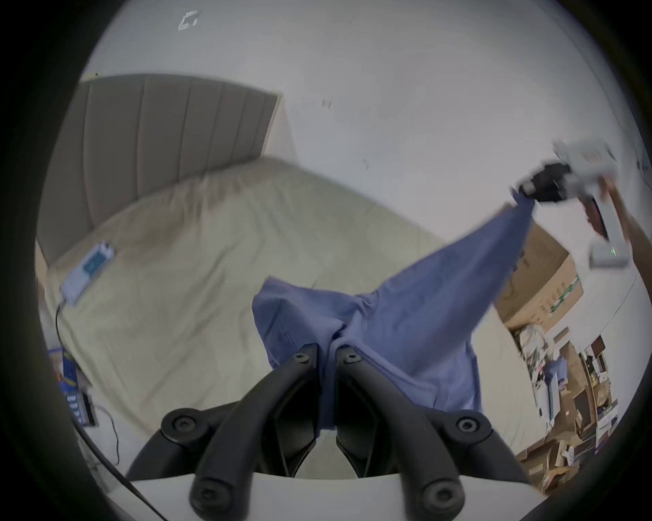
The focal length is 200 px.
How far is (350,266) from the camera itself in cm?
50.6

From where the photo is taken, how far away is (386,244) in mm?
697

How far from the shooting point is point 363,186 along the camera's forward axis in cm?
106.5

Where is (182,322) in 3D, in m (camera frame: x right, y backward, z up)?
(-0.217, -0.233, -0.094)

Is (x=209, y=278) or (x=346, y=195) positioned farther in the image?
(x=346, y=195)

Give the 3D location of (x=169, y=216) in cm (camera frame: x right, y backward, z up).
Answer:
(-38.5, -37.1, 10.8)

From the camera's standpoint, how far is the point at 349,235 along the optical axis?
62.5 centimetres

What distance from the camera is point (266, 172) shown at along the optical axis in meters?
0.795

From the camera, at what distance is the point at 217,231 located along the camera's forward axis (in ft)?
1.327

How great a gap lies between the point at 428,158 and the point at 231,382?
3.992 ft

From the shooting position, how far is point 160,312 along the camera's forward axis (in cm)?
22.5

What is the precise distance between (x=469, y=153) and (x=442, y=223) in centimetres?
48.1

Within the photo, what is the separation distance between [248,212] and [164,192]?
288mm

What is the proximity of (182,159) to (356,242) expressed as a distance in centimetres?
64.1

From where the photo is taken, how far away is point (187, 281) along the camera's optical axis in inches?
11.24

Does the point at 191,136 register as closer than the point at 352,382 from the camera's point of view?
No

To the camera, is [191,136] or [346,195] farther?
[346,195]

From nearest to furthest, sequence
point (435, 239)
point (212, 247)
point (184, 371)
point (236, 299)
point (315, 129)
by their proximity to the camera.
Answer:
point (184, 371) < point (236, 299) < point (212, 247) < point (315, 129) < point (435, 239)

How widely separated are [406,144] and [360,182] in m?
0.346

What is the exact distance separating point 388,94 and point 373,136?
0.258 metres

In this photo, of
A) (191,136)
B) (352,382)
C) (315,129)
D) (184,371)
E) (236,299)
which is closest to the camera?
(352,382)

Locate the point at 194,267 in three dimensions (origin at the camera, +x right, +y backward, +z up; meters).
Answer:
(-0.247, -0.313, -0.012)

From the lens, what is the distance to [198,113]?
41.2 centimetres
